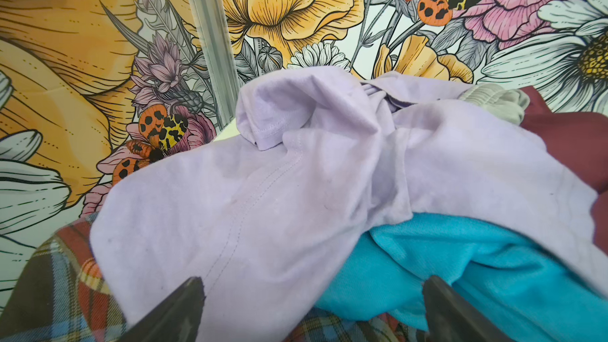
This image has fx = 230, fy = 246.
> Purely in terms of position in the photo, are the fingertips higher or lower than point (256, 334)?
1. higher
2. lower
1.
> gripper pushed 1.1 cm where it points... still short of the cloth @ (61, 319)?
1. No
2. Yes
2.
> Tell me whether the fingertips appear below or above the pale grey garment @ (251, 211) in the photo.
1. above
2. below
2.
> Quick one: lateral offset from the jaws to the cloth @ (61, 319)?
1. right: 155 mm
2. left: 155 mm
2.
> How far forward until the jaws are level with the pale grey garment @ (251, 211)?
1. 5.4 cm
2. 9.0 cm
1.
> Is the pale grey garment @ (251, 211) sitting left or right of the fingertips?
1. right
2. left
2.
